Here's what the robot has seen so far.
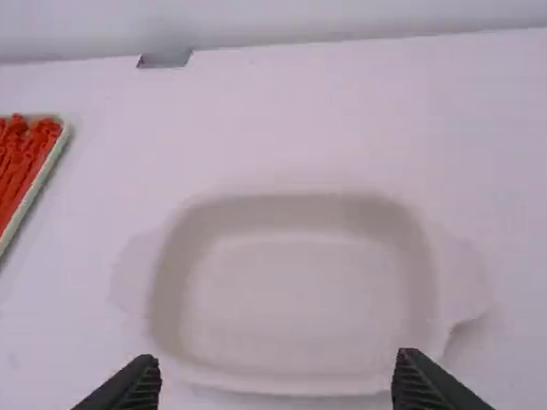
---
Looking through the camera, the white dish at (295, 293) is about 29.6 centimeters away.
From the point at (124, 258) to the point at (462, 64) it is 37.4 centimeters.
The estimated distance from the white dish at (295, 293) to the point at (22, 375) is 20.4 centimeters.
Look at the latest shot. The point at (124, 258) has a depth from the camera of 28.8 centimeters.
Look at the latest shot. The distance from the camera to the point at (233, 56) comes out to 49.6 centimeters.
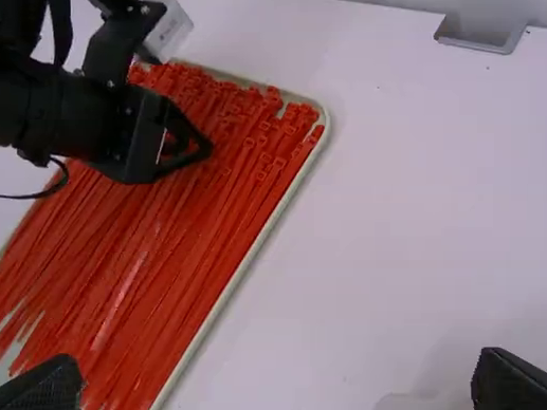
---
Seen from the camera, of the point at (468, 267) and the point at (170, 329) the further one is the point at (170, 329).
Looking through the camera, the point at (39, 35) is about 24.3 centimeters away.
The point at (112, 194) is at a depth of 40.8 centimeters.
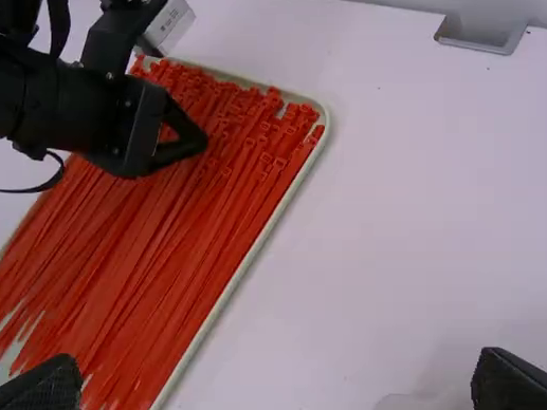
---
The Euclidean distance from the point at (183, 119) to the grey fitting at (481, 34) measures 25.9 centimeters.
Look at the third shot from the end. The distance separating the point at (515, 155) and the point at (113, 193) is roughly 35.4 centimeters.
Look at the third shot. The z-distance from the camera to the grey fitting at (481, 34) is 35.2 centimeters.
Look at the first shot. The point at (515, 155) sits 34.5 centimeters from the camera.
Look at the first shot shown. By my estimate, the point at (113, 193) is 38.6 centimeters from the camera.
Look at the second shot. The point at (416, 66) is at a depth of 35.4 centimeters.
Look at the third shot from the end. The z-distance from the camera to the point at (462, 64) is 42.6 centimeters.
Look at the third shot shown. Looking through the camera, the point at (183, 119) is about 32.0 centimeters away.
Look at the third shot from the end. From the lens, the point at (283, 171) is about 37.2 centimeters away.
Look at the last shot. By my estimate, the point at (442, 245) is 28.4 centimeters from the camera.
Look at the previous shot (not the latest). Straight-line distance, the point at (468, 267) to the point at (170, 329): 22.3 centimeters.
